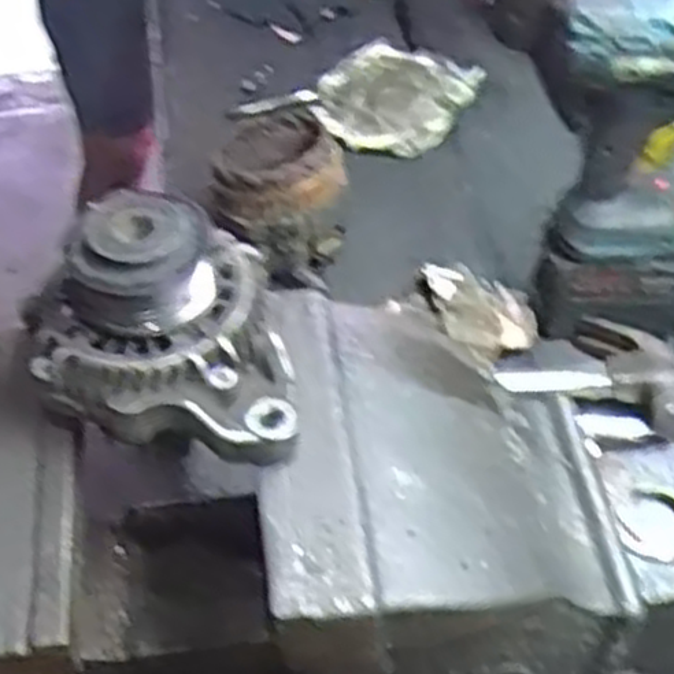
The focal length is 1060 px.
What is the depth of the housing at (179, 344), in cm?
48.8
